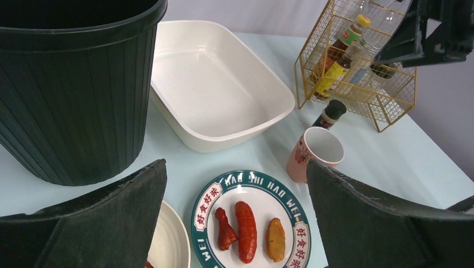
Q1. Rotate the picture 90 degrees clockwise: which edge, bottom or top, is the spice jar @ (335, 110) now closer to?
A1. bottom

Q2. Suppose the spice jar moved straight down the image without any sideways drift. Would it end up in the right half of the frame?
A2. yes

